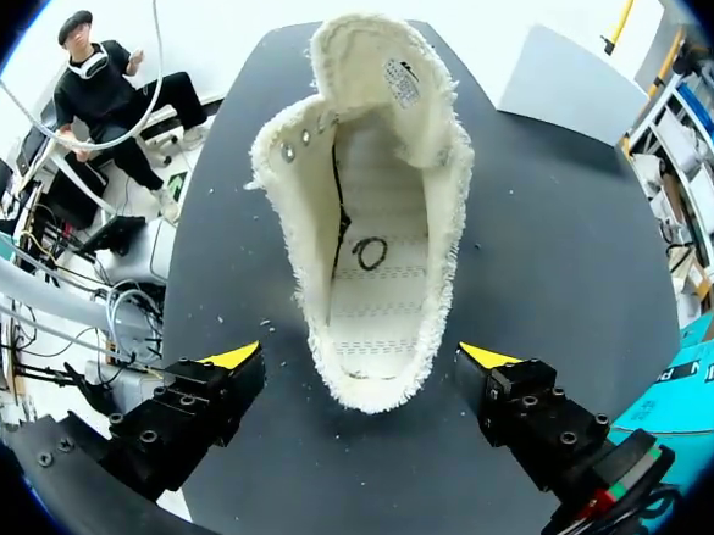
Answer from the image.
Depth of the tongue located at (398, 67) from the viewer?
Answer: 98 millimetres
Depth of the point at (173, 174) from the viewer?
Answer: 1153 millimetres
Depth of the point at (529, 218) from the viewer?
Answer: 196 millimetres
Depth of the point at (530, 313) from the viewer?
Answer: 169 millimetres
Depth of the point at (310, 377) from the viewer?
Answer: 159 millimetres
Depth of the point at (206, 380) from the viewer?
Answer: 67 millimetres
